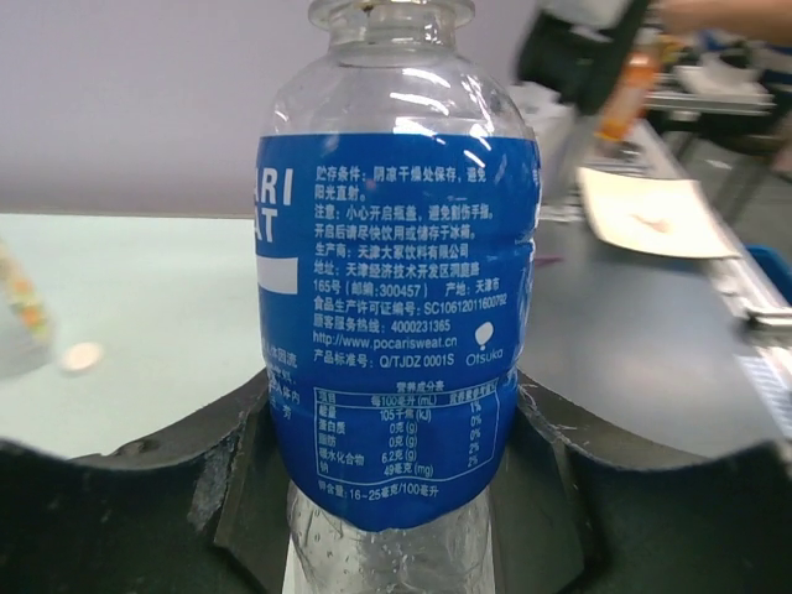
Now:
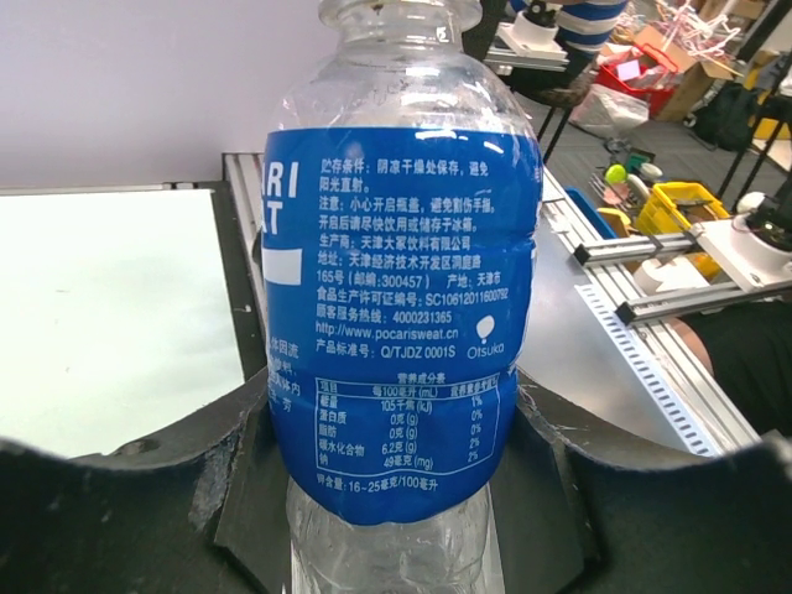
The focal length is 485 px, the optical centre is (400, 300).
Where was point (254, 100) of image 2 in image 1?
hidden
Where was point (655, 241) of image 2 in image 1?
out of view
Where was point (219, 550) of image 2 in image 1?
on the gripper
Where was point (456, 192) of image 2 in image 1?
moved
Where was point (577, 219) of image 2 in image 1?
[751, 282]
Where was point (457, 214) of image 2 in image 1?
moved
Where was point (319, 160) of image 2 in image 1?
moved
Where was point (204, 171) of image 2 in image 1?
hidden
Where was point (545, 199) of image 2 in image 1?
[711, 256]
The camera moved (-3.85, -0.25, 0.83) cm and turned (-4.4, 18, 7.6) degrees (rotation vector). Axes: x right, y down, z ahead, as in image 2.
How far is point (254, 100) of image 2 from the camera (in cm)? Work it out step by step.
In image 1: hidden, so can't triangulate
Depth: about 68.6 cm
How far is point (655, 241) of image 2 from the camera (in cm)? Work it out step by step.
In image 1: out of view, so can't triangulate
Depth: about 84.1 cm
